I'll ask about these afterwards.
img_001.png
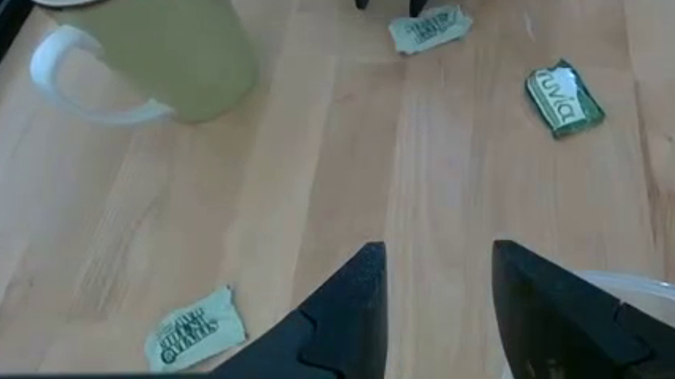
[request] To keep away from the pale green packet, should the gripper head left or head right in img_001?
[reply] left
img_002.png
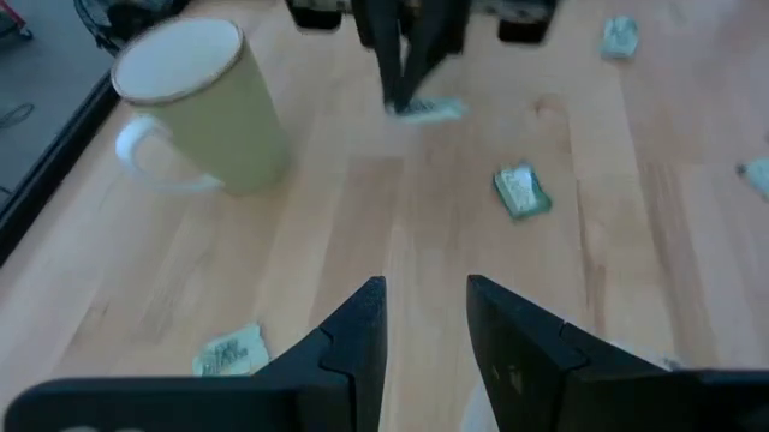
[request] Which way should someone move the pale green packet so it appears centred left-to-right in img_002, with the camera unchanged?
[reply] left
